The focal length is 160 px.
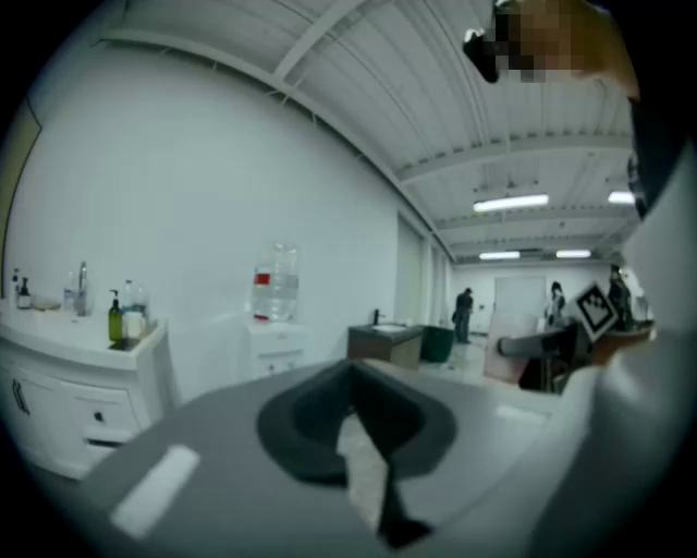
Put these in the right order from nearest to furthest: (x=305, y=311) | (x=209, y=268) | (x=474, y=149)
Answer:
(x=209, y=268), (x=305, y=311), (x=474, y=149)

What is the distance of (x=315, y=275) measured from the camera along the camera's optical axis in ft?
4.301

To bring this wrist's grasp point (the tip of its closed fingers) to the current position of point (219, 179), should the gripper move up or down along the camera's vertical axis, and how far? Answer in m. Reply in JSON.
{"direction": "up", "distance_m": 0.670}

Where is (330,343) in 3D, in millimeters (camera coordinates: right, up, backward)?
(-175, -588, -1385)

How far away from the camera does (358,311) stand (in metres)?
1.691

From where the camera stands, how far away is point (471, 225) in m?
3.203

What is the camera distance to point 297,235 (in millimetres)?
1207

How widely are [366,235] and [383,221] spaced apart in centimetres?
51.5

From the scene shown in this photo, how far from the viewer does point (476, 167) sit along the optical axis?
72.09 inches

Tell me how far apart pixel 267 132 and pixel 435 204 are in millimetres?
3231

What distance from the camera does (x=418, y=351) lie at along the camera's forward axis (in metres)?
1.731

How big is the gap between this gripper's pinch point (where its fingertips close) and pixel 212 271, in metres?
1.046

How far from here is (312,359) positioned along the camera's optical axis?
122.9 centimetres

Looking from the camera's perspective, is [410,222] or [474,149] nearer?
[474,149]

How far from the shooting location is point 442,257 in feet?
15.882

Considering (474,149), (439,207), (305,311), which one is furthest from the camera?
(439,207)

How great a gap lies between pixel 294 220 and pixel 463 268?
6.186 meters

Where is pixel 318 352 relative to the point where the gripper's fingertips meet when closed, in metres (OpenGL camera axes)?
(-0.272, -0.573, -1.172)

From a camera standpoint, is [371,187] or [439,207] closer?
[371,187]

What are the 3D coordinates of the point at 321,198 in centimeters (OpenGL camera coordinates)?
(-25.9, 71.3, -139.8)

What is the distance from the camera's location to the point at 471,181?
7.072 ft

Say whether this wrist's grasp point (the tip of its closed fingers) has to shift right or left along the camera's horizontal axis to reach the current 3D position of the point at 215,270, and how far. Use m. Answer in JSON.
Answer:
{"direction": "left", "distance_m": 0.788}

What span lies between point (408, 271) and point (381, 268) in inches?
52.56

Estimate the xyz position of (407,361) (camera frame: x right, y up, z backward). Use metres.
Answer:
(0.573, -0.840, -1.489)

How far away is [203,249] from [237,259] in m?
0.215

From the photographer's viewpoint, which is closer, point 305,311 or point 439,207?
point 305,311

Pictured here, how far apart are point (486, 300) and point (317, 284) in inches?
237.12
